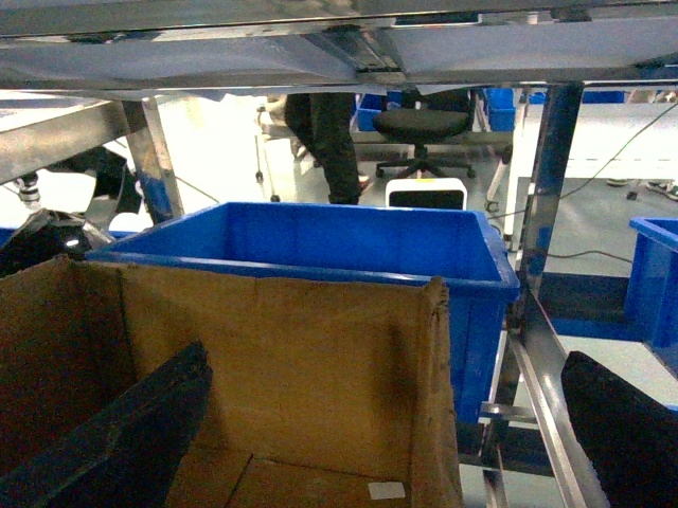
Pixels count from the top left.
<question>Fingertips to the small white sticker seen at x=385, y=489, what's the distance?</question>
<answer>32.1 cm</answer>
